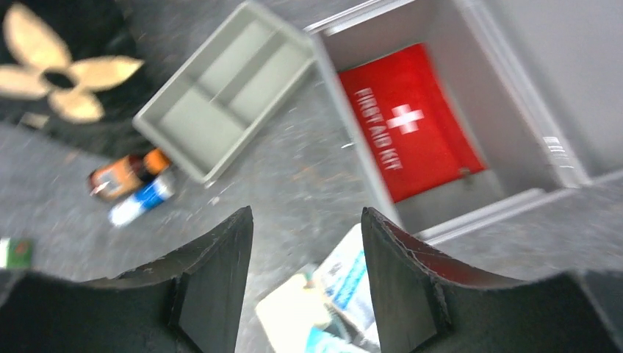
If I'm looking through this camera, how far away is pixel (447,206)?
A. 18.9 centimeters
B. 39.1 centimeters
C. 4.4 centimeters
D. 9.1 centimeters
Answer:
B
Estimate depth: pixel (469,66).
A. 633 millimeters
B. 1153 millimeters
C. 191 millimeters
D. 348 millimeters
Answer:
D
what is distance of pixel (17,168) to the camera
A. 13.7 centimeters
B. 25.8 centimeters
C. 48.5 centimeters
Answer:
C
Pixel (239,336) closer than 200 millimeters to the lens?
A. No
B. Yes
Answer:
A
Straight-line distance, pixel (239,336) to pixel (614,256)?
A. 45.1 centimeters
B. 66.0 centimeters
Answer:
A
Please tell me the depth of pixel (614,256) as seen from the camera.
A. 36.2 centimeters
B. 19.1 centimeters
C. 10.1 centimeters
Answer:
A
